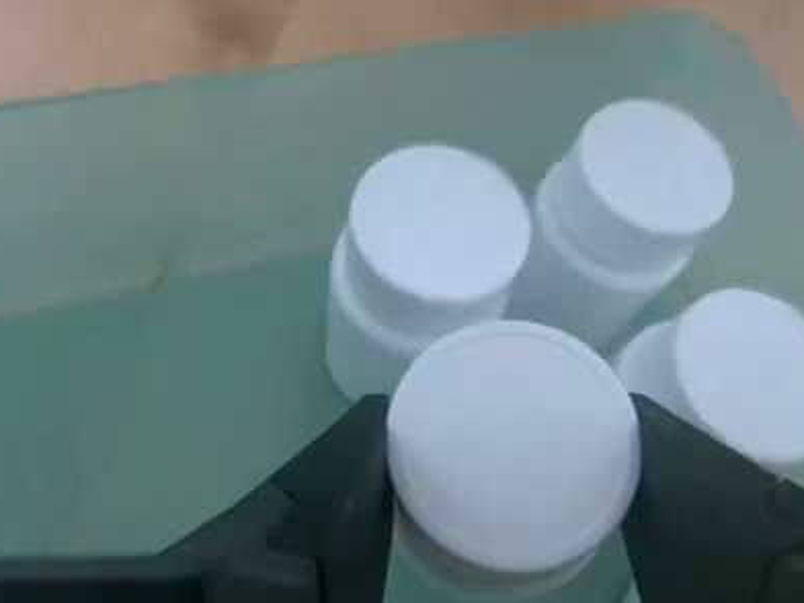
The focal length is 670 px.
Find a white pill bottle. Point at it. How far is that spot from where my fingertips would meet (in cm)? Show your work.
Where the fingertips would meet: at (493, 450), depth ~ 10.9 cm
White pill bottle: at (507, 448), depth ~ 9.3 cm
Ahead = object depth - fingertip depth = 9.3 - 10.9 = -1.6 cm
Right of the fingertips ~ 0.0 cm
Down from the fingertips ~ -0.3 cm
Total distance = sqrt(ahead**2 + right**2 + down**2) = sqrt((-1.6)**2 + 0.0**2 + (-0.3)**2) = 1.6 cm
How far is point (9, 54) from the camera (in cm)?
21.4
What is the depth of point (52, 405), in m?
0.172
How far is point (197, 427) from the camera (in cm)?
17.6
